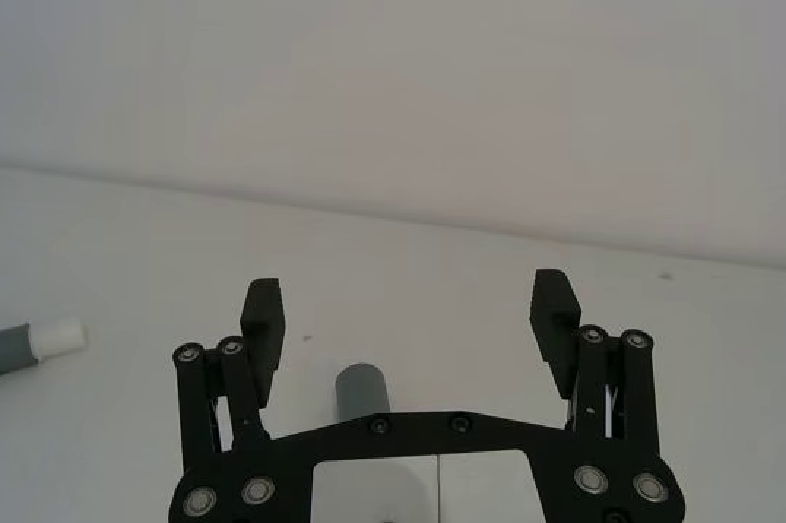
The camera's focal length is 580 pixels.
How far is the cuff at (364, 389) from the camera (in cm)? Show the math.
True span ≈ 2.5 cm
Endpoints: (336, 395), (385, 385)
Apparent span = √((385 − 336)² + (395 − 385)²) = 50 px
Depth = focal length × true span / apparent span = 580 × 2.5 / 50 = 29.0 cm
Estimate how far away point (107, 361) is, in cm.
33.3
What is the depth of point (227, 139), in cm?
46.6
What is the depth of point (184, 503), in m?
0.106
